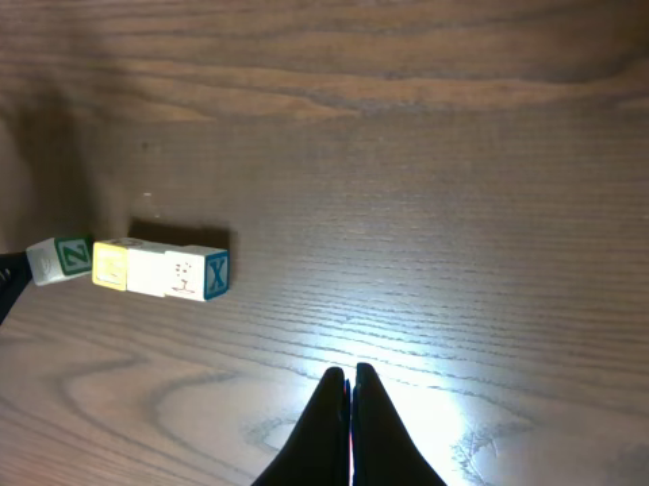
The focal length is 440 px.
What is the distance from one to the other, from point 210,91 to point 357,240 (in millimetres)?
143

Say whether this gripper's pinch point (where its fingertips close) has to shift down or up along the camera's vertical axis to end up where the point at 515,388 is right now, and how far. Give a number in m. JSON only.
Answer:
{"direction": "down", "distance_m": 0.051}

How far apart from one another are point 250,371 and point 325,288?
86mm

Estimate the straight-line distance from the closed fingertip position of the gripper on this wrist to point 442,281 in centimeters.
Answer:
17.8

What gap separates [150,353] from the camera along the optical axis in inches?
13.50

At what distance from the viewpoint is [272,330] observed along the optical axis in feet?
0.996

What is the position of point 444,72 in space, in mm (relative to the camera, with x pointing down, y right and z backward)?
(-97, 68, -246)

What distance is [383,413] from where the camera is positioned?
0.070m

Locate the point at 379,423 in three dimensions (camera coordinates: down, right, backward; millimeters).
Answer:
(28, 9, -67)

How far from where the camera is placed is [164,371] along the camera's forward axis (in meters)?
0.340

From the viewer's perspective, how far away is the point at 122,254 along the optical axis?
303mm

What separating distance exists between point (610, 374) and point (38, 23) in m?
0.462

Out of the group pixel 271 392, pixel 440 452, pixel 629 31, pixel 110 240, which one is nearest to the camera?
pixel 629 31

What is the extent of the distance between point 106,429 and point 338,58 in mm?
344

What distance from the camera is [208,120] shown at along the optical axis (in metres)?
0.302

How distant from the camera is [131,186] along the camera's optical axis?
0.331m

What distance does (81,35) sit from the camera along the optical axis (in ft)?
1.088

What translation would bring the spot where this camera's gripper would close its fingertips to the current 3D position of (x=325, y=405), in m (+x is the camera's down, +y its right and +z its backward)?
(-0.007, -0.004, 0.022)

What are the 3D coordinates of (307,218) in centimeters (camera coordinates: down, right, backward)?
(-1.6, -1.0, -28.5)

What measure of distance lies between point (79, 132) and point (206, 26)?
13.4 centimetres

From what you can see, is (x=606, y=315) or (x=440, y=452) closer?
(x=606, y=315)

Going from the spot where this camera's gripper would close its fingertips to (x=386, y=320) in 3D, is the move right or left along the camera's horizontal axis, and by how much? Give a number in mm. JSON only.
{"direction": "right", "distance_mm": 35}

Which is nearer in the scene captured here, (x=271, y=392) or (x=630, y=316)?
(x=630, y=316)

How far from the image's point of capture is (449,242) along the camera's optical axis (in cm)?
25.6

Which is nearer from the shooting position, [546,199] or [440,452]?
[546,199]

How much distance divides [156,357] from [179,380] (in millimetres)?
26

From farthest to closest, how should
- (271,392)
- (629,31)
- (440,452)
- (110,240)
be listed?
(110,240)
(271,392)
(440,452)
(629,31)
